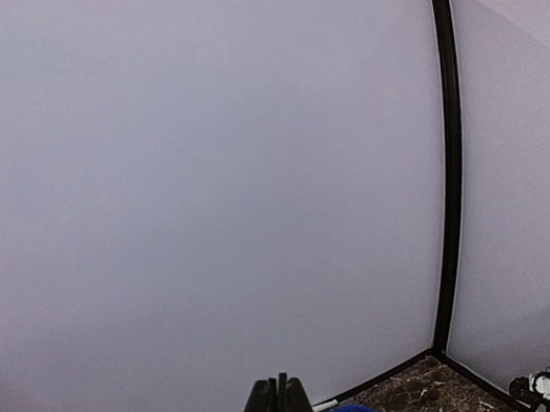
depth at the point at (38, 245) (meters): 0.468
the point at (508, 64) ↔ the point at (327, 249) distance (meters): 0.523
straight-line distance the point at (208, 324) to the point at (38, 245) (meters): 0.318
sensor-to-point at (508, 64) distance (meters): 0.575
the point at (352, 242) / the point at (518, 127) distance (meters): 0.415
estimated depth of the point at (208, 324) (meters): 0.608
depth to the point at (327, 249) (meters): 0.680
